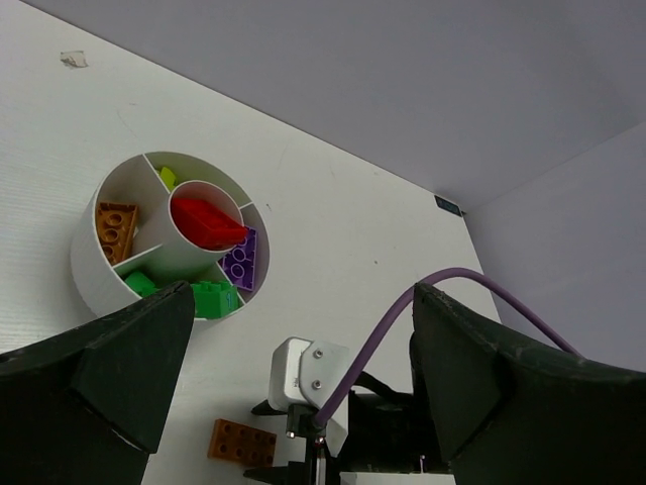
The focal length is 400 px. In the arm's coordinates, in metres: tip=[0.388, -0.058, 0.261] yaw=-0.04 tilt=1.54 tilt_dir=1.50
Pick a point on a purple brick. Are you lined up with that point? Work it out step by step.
Purple brick: pixel (238, 263)
Going straight down, the gripper lands at: (97, 416)
Gap right in the picture ≈ 0.054 m
Gap up in the picture ≈ 0.120 m
Picture right, in the arm's axes = (cos(yaw), sin(yaw)) = (cos(-0.04), sin(-0.04)) = (0.999, -0.040)
Picture up, in the arm's axes = (-sin(yaw), cos(yaw)) = (0.040, 0.999)
Move = gap right * picture right + gap up * picture up = 0.054 * (0.999, -0.040) + 0.120 * (0.040, 0.999) = (0.059, 0.118) m
Goal = tip + move = (0.388, -0.058) + (0.059, 0.118) = (0.447, 0.060) m
Length of the move = sqrt(0.059^2 + 0.118^2) = 0.132 m
Lined up (within 0.02 m)? 0.132 >= 0.02, so no
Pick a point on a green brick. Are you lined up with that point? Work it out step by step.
Green brick: pixel (216, 298)
Going straight down, the gripper lands at: (97, 416)
Gap right in the picture ≈ 0.029 m
Gap up in the picture ≈ 0.065 m
Picture right, in the arm's axes = (cos(yaw), sin(yaw)) = (cos(-0.04), sin(-0.04)) = (0.999, -0.040)
Picture up, in the arm's axes = (-sin(yaw), cos(yaw)) = (0.040, 0.999)
Move = gap right * picture right + gap up * picture up = 0.029 * (0.999, -0.040) + 0.065 * (0.040, 0.999) = (0.032, 0.064) m
Goal = tip + move = (0.388, -0.058) + (0.032, 0.064) = (0.420, 0.006) m
Length of the move = sqrt(0.032^2 + 0.064^2) = 0.072 m
Lined up (within 0.02 m)? 0.072 >= 0.02, so no
